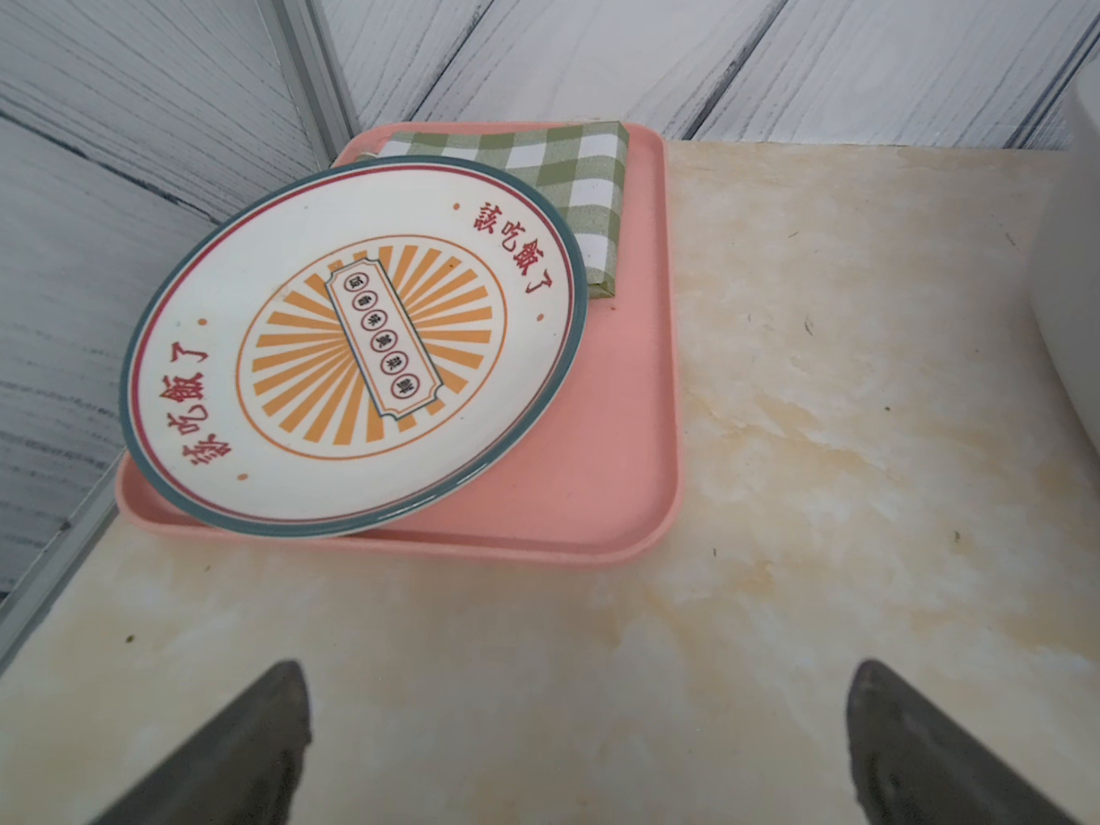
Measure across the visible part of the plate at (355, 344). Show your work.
True size ≈ 19.6 cm
Edges: (131, 455), (575, 240)
Size in the image = √((575 − 131)² + (455 − 240)²) = 493 px
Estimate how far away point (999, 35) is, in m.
0.339
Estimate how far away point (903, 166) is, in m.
0.355
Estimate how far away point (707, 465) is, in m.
0.215
